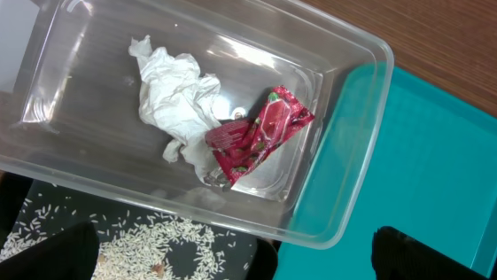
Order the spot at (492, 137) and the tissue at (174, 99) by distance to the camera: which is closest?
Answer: The tissue at (174, 99)
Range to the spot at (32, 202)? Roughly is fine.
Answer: 28 cm
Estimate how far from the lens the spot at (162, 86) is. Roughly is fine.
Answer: 26 cm
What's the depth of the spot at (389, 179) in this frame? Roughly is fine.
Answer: 38 cm
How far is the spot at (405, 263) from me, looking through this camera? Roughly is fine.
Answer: 8 cm
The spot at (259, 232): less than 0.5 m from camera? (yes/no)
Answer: Yes
